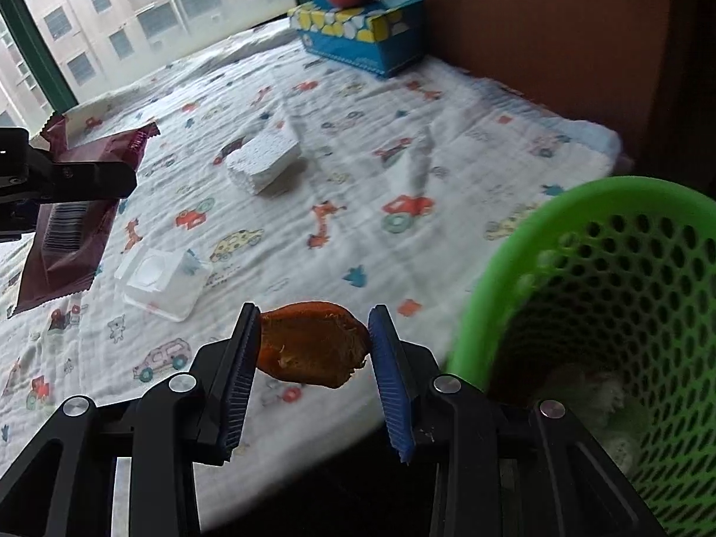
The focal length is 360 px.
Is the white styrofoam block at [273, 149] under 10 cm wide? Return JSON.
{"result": true}
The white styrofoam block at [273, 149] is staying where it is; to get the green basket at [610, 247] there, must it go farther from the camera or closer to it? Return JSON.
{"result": "farther"}
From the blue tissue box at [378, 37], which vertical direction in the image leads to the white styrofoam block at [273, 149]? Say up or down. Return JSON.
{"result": "down"}
